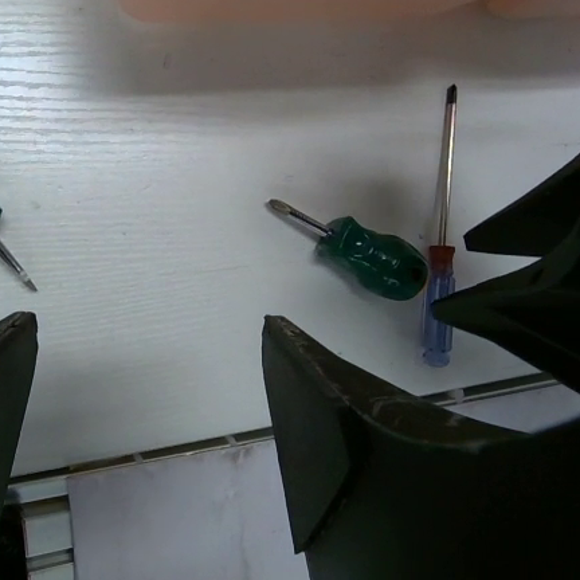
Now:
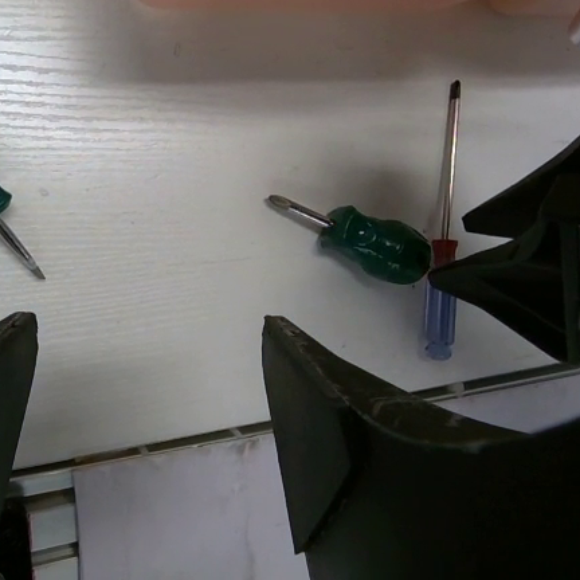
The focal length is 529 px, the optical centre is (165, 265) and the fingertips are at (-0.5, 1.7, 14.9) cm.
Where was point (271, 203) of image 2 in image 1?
[271, 207]
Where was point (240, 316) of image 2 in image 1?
[235, 324]
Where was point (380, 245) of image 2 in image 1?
[376, 258]
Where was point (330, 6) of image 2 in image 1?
[322, 13]
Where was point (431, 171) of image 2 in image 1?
[428, 179]
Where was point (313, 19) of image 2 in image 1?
[305, 27]
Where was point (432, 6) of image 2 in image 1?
[426, 11]
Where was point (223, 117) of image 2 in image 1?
[215, 127]
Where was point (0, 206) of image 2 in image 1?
out of view
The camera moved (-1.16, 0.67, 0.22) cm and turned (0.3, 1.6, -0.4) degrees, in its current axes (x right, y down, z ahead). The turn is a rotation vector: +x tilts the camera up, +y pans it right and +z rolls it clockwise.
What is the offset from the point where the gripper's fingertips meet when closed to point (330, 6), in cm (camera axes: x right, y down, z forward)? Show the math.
In image 1: (322, 13)
Lens distortion: small
With the camera's turn undone = (322, 13) rotated by (-0.3, -1.6, 0.4) degrees = (307, 19)
Parallax in x = 307 - 330 = -23 px
Pixels from centre = 307 - 165 = 142 px
Depth = (focal length * move right - pixels from centre * move ahead) / parallax = (529 * (-1.16) - 142 * 0.22) / (-23) = (-613.64 - 31.24) / (-23) = -644.88 / (-23) = 28.0 cm
Right of the camera ≈ 8.8 cm
Down from the camera ≈ -13.9 cm
Offset = (right, down, depth) - fingertips = (8.8, -13.9, 28.0) - (-0.5, 1.7, 14.9) = (9.3, -15.6, 13.1) cm
Between the fingers? no
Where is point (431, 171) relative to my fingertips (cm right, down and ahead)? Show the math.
In image 1: (428, 179)
Lens distortion: small
With the camera's turn undone = (428, 179) rotated by (-0.3, -1.6, 0.4) degrees = (410, 185)
Parallax in x = 410 - 431 = -21 px
Pixels from centre = 410 - 165 = 245 px
Depth = (focal length * move right - pixels from centre * move ahead) / parallax = (529 * (-1.16) - 245 * 0.22) / (-21) = (-613.64 - 53.9) / (-21) = -667.54 / (-21) = 31.8 cm
Right of the camera ≈ 16.2 cm
Down from the camera ≈ -5.7 cm
Offset = (right, down, depth) - fingertips = (16.2, -5.7, 31.8) - (-0.5, 1.7, 14.9) = (16.7, -7.4, 16.9) cm
Between the fingers? no
